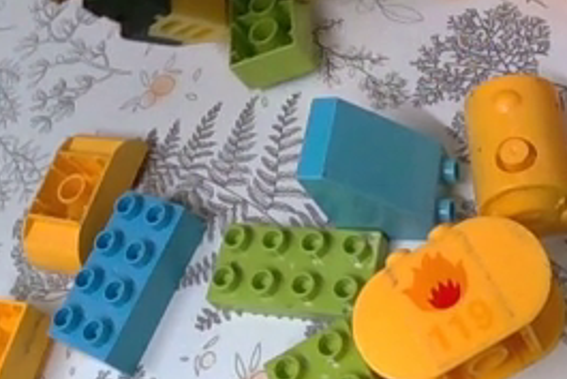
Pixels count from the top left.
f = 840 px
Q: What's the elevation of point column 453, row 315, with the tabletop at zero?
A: It's 0.032m up.
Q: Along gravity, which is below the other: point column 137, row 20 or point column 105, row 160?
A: It's point column 105, row 160.
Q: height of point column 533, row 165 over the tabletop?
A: Its height is 0.029m.
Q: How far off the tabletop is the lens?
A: The camera is at 0.270m.
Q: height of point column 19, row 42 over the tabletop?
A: It's 0.000m up.
